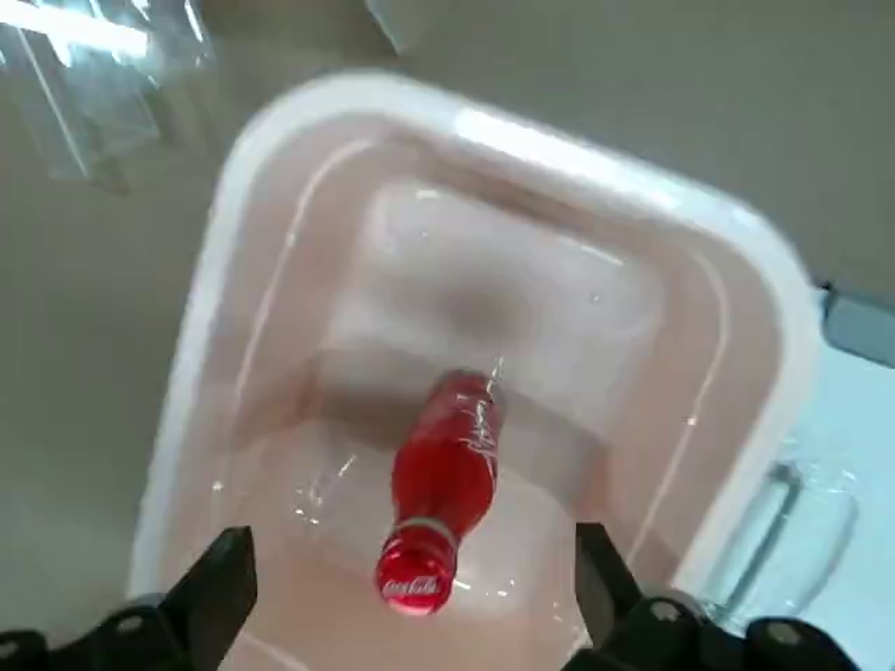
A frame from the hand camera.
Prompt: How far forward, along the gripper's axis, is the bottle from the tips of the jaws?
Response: Around 3.4 inches forward.

